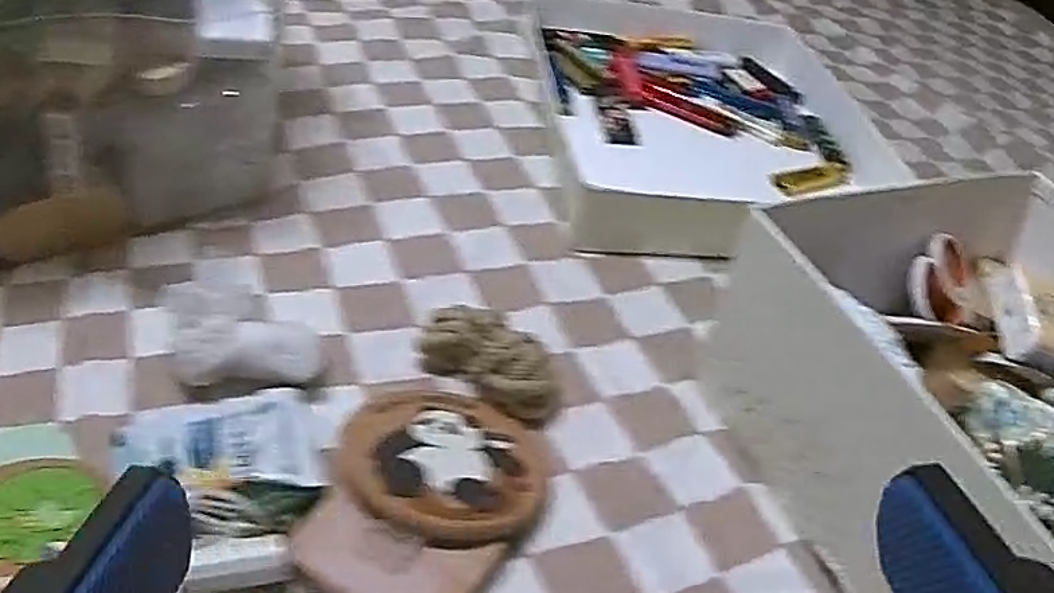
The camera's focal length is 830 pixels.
How wide is the panda coaster seen at (441, 465) where the fingers would close on it? [m] Roughly is fine.

0.10 m.

What is the direct line distance between the big white box seen at (636, 217) and the panda coaster seen at (441, 465)? [m] Roughly is fine.

0.22 m.

Could you figure out which of the big white box seen at (636, 217) and the panda coaster seen at (441, 465) is farther away?

The big white box.

